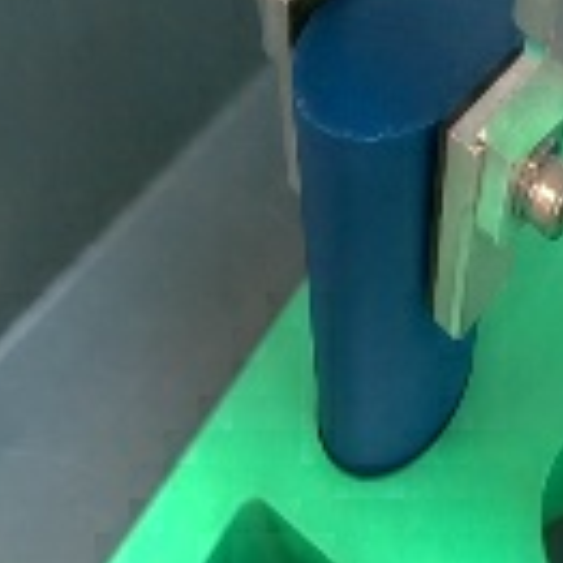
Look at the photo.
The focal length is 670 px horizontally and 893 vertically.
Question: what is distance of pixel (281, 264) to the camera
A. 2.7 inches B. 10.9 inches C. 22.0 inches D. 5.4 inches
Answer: B.

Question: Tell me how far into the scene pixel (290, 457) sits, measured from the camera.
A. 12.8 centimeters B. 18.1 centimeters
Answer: B.

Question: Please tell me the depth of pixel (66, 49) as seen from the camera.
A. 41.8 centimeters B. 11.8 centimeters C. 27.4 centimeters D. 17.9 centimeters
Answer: C.

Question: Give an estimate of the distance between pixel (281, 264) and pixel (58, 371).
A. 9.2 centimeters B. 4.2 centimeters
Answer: A.

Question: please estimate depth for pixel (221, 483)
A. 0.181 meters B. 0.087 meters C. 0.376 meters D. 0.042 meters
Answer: A.

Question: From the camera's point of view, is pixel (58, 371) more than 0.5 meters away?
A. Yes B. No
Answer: B.

